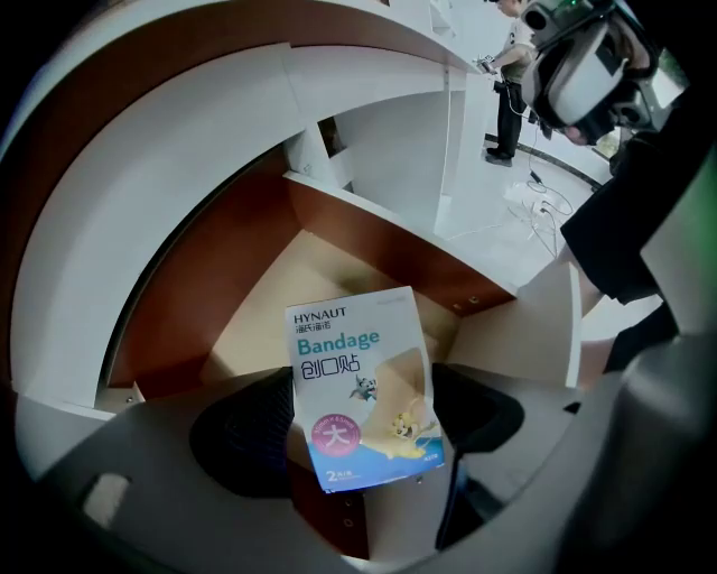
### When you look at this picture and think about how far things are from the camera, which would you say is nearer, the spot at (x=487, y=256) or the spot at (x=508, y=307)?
The spot at (x=508, y=307)

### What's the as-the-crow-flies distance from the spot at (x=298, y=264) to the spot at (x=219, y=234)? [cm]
11.1 cm

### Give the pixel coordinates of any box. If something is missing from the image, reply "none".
(x=359, y=369)

